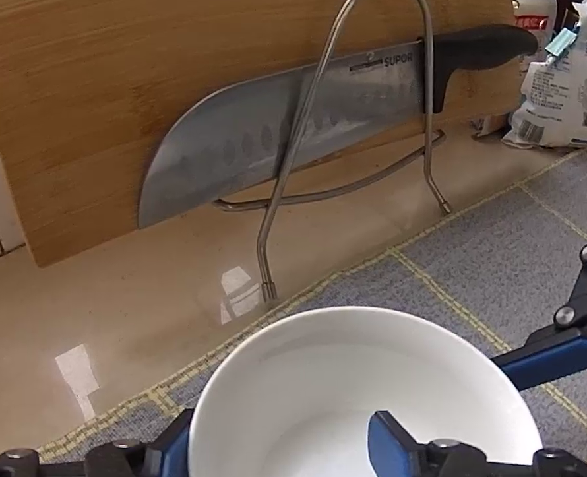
For this photo, is the surface at (398,155) or the surface at (136,341) closer to the camera?
the surface at (136,341)

Work out how far the surface at (186,171) is from the camera's viewpoint. No need to be exact. Say it as you would aloud.
eight inches

what is distance between the surface at (186,171) and the surface at (423,129)
No need to be exact. Say it as you would aloud.
six inches

Which is nearer to the camera, would you say: the surface at (252,0) or the surface at (423,129)?
the surface at (252,0)

